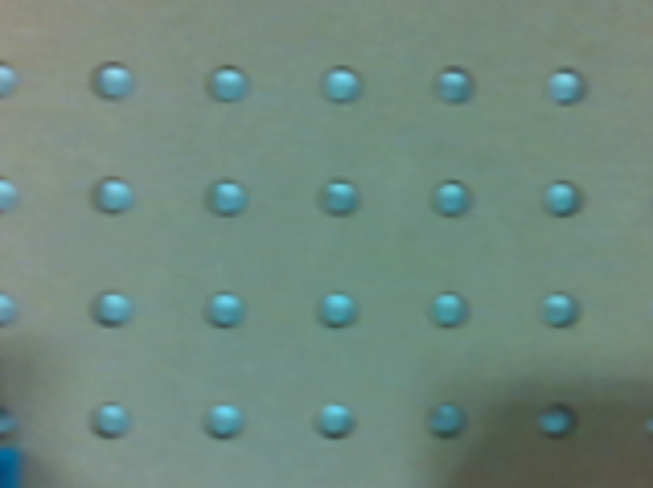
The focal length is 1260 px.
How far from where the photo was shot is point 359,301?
28.5 cm

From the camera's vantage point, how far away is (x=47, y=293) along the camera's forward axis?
0.285m

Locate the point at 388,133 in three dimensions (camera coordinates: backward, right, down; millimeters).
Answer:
(-285, 14, -25)

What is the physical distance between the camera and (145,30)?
0.936ft

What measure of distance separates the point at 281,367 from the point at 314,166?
4.6 centimetres

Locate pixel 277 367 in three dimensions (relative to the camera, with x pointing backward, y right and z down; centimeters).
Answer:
(-28.5, -1.1, 2.8)

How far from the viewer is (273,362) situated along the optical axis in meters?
0.285

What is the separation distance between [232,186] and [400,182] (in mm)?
38

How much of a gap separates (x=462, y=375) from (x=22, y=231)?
0.104 m

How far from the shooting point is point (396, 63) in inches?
11.22

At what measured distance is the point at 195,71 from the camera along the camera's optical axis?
0.285 m

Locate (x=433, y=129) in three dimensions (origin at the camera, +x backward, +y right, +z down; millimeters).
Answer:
(-285, 24, -26)

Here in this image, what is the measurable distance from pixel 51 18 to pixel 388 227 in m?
0.088

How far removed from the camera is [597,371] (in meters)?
0.285

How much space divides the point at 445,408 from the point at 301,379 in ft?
0.111

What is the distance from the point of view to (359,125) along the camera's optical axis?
0.935 feet

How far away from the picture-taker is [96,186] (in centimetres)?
28.5

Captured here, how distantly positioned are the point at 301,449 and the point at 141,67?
0.093m
